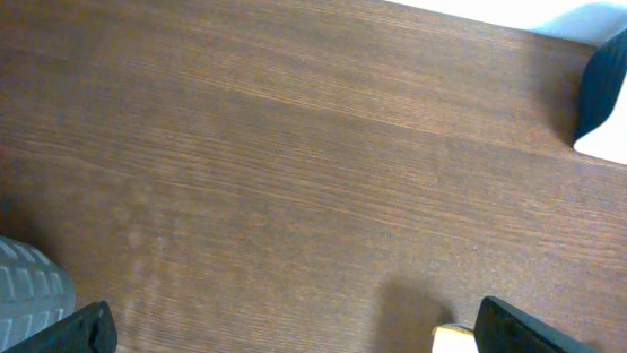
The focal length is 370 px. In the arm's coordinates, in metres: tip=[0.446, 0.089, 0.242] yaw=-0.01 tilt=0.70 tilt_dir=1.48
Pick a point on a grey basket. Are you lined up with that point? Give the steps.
Grey basket: at (5, 290)
Spot straight below the gripper: (277, 292)
Error right in the picture ≈ -0.170 m
Error up in the picture ≈ 0.002 m
Picture right, in the arm's axes = (cos(yaw), sin(yaw)) = (cos(-0.01), sin(-0.01)) = (1.000, -0.010)
Picture up, in the arm's axes = (-sin(yaw), cos(yaw)) = (0.010, 1.000)
Move = error right * picture right + error up * picture up = -0.170 * (1.000, -0.010) + 0.002 * (0.010, 1.000) = (-0.170, 0.004) m
Target = tip + move = (0.446, 0.089) + (-0.170, 0.004) = (0.276, 0.093) m
Length of the move = sqrt((-0.170)^2 + 0.004^2) = 0.170 m
Lined up (within 0.02 m)? 0.170 >= 0.02, so no
